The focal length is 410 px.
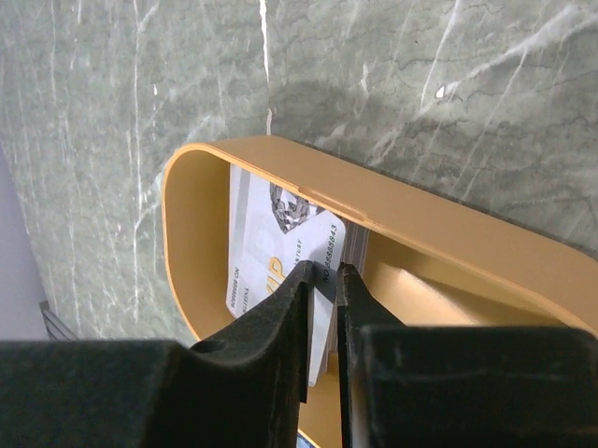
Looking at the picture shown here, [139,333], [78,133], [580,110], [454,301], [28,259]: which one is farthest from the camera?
[28,259]

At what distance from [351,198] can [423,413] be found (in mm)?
97

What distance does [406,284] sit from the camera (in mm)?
153

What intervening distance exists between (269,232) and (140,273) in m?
0.222

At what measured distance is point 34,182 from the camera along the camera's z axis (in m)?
0.497

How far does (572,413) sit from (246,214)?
0.154 meters

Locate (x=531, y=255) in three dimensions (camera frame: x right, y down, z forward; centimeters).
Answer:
(6.3, 0.8, 10.3)

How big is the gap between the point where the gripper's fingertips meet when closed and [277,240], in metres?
0.027

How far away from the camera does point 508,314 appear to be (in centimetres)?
12.7

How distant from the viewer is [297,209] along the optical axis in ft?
0.493

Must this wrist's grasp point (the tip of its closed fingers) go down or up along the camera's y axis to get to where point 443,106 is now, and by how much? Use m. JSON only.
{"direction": "up", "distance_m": 0.056}

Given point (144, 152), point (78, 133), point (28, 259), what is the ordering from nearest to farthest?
1. point (144, 152)
2. point (78, 133)
3. point (28, 259)

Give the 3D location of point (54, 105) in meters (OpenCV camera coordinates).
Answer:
(-0.212, -0.104, 0.377)

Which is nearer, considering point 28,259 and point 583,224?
point 583,224

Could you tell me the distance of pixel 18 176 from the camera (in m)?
0.539

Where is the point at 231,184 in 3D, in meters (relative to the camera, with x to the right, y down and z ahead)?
(-0.028, -0.017, 0.178)

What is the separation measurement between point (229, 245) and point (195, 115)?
84 millimetres

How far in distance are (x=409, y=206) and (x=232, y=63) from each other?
4.80 inches

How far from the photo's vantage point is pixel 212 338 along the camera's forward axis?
0.271 ft

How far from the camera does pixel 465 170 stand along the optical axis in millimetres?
128

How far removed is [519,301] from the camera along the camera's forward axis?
0.123 meters

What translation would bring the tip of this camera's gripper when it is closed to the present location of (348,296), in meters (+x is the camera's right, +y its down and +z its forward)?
(0.002, 0.001, -0.044)

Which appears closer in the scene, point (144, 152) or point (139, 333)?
point (144, 152)

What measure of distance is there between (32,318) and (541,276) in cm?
72.8

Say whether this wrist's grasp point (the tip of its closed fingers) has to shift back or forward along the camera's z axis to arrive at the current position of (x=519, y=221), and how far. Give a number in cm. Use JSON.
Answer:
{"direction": "back", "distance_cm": 2.8}

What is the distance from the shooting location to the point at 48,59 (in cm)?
35.8

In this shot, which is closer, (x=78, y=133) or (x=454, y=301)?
(x=454, y=301)
